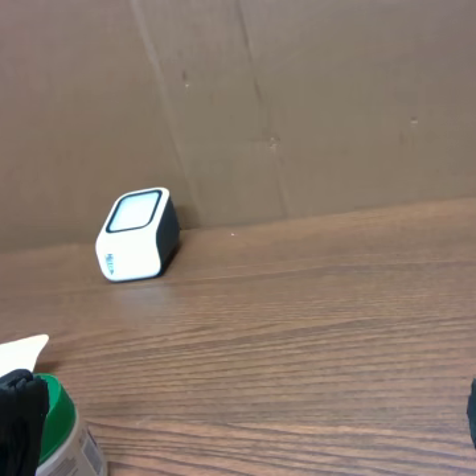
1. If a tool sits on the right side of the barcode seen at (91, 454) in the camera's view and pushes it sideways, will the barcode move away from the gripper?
yes
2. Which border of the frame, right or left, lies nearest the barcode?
left
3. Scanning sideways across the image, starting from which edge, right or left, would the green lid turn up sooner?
left
